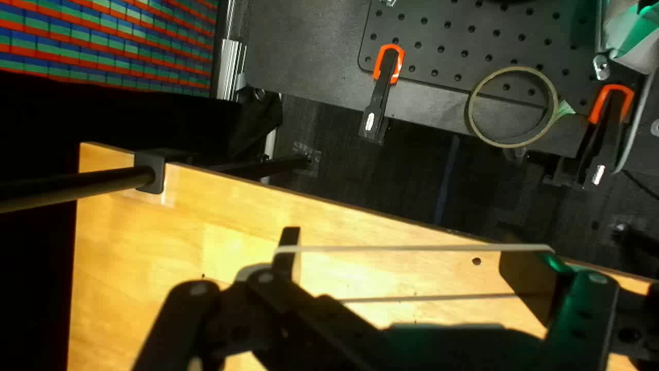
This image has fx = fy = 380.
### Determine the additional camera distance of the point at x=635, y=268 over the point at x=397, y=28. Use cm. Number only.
66.3

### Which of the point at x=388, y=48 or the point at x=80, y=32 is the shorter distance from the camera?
point at x=388, y=48

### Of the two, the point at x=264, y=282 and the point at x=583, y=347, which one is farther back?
point at x=264, y=282

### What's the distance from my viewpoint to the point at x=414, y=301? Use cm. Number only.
44.2

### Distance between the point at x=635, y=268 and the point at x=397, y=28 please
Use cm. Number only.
113.0

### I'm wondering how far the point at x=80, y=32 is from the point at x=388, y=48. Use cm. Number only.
55.2

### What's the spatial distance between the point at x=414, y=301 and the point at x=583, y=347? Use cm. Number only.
37.9

